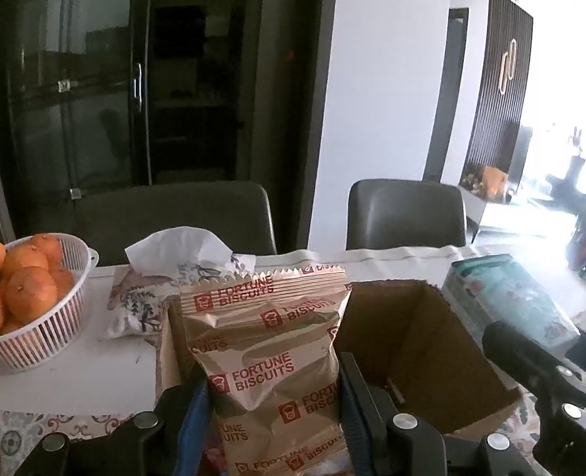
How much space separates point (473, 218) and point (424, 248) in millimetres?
2233

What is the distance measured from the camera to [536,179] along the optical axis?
2.824 meters

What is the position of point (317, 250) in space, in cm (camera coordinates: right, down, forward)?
(12.3, 6.2, 164.5)

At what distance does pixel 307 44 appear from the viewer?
1.268m

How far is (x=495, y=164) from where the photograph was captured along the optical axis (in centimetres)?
267.2

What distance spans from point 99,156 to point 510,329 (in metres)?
1.513

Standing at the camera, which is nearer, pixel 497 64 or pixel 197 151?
pixel 197 151

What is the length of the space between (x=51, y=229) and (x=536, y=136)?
160.48 inches

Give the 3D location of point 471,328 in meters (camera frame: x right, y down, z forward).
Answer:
(0.092, 0.043, 0.142)

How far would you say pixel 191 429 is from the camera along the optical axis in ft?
0.228

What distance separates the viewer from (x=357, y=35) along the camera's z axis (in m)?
1.172

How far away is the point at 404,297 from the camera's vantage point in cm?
28.0

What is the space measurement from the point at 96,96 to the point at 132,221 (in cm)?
99.0

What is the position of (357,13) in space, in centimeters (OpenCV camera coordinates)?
(28.5, -96.7, 112.1)

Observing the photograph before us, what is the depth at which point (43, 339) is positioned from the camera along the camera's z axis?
11.46 inches

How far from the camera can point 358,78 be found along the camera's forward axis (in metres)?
1.271

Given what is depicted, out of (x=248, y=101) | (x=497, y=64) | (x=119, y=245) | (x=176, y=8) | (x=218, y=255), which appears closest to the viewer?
(x=218, y=255)

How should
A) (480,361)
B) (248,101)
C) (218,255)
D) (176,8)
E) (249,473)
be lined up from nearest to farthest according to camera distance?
(249,473) < (480,361) < (218,255) < (176,8) < (248,101)

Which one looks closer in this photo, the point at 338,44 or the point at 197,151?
the point at 338,44

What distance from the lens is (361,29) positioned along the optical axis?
116.3cm

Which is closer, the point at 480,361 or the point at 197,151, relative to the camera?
the point at 480,361

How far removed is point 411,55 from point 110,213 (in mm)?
1420

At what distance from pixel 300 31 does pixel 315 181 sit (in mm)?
742
